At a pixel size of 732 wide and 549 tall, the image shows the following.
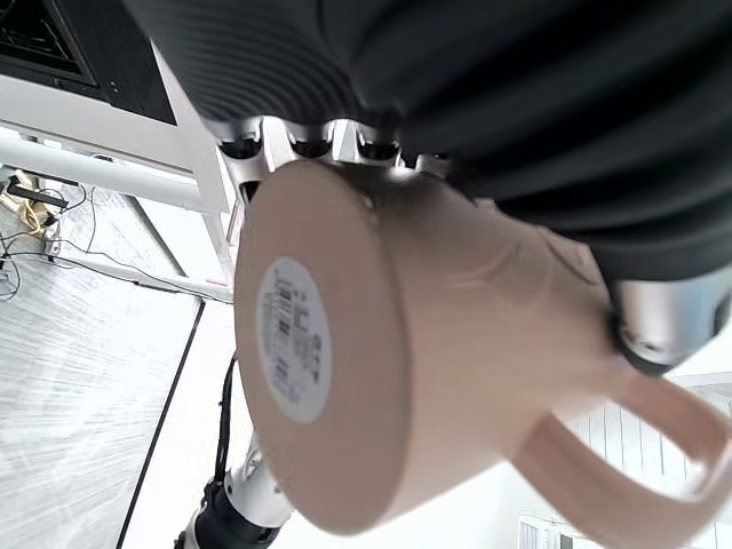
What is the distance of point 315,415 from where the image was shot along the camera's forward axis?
3.12 inches

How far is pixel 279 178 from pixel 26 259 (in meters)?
1.51

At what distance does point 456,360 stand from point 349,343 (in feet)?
0.07

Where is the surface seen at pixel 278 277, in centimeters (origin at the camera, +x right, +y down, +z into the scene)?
(-2.4, -0.4, 9.0)

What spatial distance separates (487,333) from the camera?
0.07m

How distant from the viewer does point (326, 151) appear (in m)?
0.11

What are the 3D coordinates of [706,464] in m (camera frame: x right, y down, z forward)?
(0.079, 0.040, 0.083)

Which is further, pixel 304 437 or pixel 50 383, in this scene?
pixel 50 383

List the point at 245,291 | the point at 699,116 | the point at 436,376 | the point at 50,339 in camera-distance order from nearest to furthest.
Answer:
the point at 699,116 → the point at 436,376 → the point at 245,291 → the point at 50,339

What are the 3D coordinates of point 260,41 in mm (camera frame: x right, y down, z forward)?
(-19, -43, 60)

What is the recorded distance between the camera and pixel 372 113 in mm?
81

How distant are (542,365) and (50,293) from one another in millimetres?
1683

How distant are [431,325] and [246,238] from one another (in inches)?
2.59

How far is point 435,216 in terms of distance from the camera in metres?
0.07

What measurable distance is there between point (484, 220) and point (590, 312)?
0.113 feet

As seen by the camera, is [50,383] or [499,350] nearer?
[499,350]

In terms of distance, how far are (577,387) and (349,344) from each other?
56 mm

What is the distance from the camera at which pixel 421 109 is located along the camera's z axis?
0.06m

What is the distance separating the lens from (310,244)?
78mm

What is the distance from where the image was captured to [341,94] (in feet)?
0.24

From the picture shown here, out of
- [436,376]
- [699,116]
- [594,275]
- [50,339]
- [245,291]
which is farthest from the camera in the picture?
[50,339]

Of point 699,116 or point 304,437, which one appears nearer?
point 699,116

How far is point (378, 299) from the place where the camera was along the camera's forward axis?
6.4 cm
